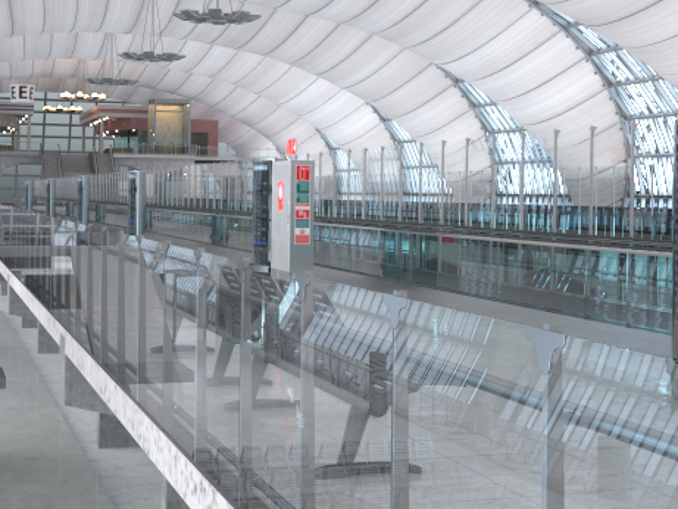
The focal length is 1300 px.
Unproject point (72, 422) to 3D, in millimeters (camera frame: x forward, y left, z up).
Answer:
(36794, 7369, -4650)

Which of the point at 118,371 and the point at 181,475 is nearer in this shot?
the point at 181,475

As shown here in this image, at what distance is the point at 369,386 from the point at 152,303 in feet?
13.4

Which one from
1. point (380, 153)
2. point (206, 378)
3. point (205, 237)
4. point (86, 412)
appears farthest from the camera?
point (86, 412)

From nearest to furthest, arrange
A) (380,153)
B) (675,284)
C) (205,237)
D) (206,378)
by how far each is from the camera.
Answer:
(206,378)
(675,284)
(380,153)
(205,237)

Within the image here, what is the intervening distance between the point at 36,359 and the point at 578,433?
49402 mm

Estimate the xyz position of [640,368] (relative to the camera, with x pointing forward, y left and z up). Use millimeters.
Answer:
(2402, -557, -210)

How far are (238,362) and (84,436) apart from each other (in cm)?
3020

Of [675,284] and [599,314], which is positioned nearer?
[675,284]

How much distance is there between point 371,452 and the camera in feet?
12.8

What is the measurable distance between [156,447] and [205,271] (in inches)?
71.6

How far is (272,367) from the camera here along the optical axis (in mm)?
5038

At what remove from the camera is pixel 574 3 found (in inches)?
2147

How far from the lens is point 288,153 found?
61.5 ft

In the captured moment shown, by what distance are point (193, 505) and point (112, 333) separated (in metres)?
3.12

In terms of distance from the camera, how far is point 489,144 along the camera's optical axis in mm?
18467

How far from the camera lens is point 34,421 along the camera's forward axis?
3641 centimetres

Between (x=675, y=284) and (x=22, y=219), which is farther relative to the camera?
(x=22, y=219)

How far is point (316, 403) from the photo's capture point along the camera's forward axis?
4455 mm

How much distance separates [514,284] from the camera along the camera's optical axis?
14096mm

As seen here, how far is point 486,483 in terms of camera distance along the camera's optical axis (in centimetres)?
309

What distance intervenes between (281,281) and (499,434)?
2011 mm

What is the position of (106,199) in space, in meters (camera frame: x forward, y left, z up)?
(59.93, 10.59, 2.54)
